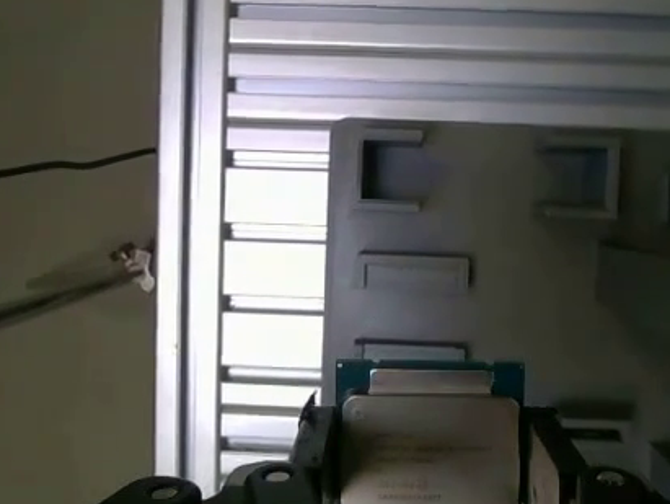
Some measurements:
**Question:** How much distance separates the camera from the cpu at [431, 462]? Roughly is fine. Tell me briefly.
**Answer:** 15 centimetres or so.

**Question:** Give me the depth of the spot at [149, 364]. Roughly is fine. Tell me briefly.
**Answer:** 121 centimetres from the camera.

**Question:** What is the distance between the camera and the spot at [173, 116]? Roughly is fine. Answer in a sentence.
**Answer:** The depth is 35 centimetres.

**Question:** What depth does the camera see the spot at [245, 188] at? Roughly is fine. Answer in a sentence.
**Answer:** It's about 35 centimetres away.

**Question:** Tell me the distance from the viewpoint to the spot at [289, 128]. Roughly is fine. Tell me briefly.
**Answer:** Roughly 35 centimetres from the viewpoint.

